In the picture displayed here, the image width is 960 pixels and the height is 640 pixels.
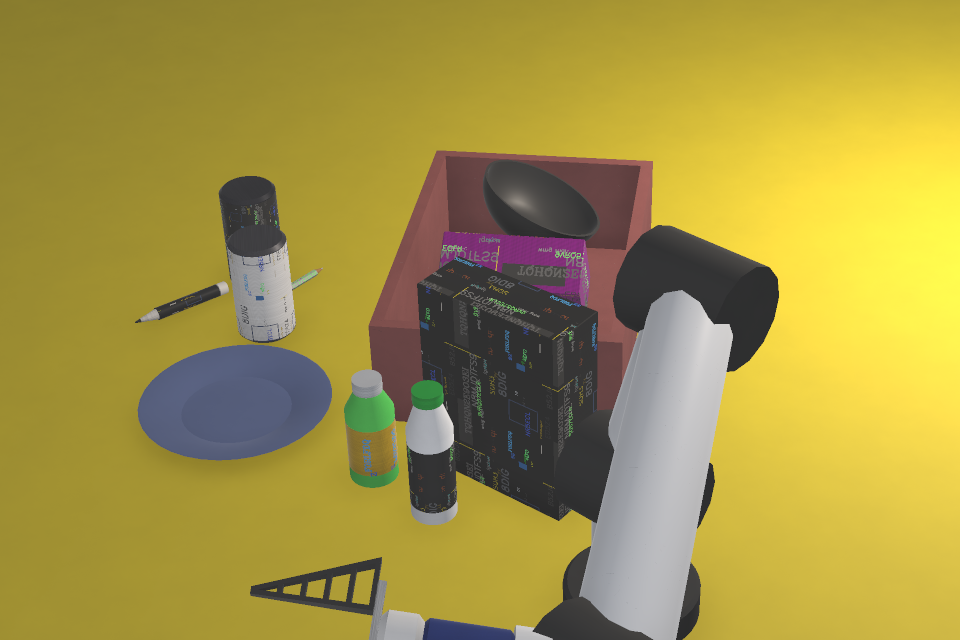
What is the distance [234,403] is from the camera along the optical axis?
71.67 inches

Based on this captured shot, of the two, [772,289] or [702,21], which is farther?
[702,21]

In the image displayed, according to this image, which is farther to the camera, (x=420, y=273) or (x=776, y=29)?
(x=776, y=29)

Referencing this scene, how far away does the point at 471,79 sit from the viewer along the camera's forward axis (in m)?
2.471

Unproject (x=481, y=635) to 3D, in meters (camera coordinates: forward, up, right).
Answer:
(1.133, -0.211, 0.001)

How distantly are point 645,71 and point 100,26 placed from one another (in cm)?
87.0

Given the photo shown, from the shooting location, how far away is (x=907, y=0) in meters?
2.655

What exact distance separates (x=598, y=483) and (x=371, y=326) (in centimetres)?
38.9

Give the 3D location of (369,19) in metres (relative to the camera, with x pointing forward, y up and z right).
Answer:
(2.661, 0.472, -0.174)

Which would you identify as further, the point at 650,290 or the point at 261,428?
the point at 261,428

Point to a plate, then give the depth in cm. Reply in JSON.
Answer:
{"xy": [234, 402], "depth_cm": 182.2}

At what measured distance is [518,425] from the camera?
1.620m

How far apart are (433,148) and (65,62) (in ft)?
2.114

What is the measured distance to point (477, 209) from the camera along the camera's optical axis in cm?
206.0

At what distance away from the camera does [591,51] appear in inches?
99.88

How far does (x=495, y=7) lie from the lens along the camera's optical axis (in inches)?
105.67

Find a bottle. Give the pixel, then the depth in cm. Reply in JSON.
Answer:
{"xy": [431, 456], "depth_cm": 160.3}

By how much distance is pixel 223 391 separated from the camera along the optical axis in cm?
183.9

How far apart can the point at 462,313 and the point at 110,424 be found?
1.461 ft
